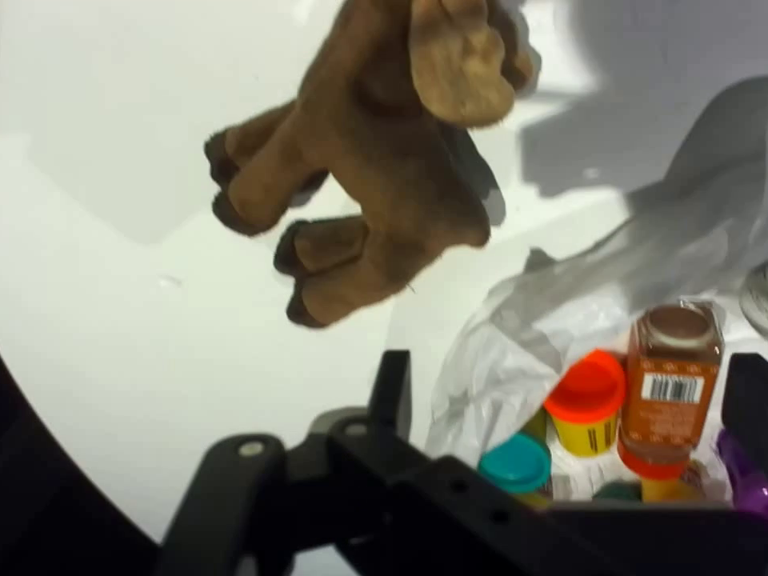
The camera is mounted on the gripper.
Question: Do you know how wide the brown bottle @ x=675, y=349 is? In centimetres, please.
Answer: It measures about 4.4 centimetres.

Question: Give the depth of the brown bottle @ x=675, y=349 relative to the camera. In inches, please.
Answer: It's about 12.2 inches away.

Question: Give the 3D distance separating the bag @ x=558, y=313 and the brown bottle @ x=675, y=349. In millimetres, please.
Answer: Best guess: 65 millimetres.

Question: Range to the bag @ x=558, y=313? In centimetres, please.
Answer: It's roughly 30.9 centimetres from the lens.

